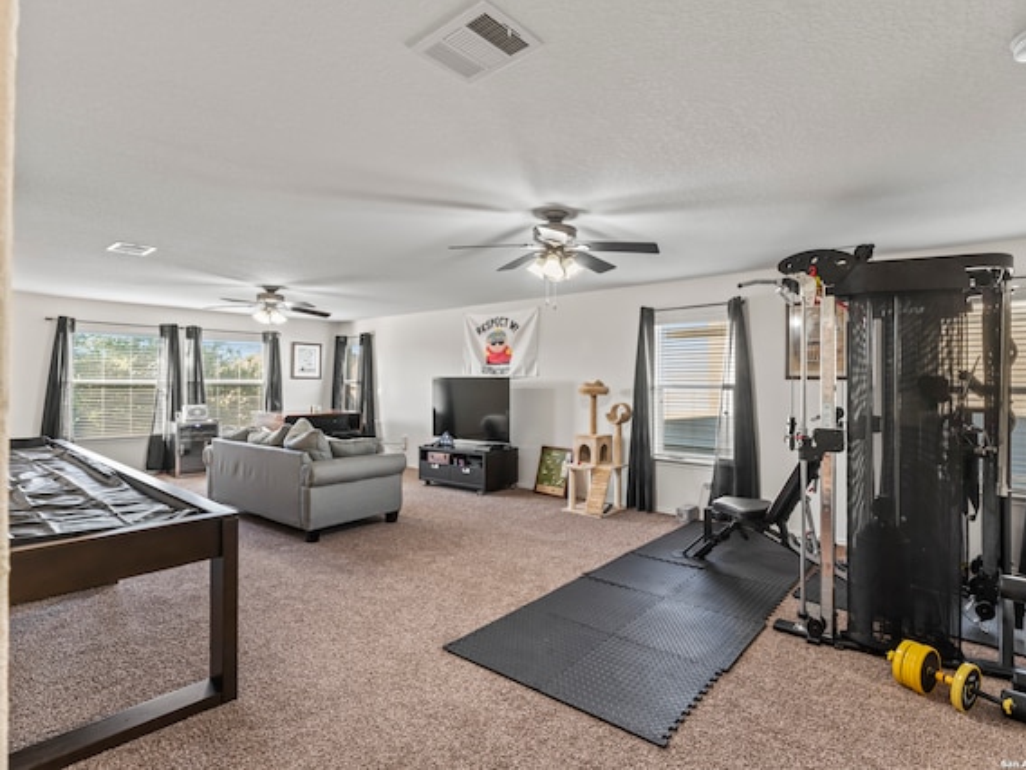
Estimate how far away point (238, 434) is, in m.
5.477
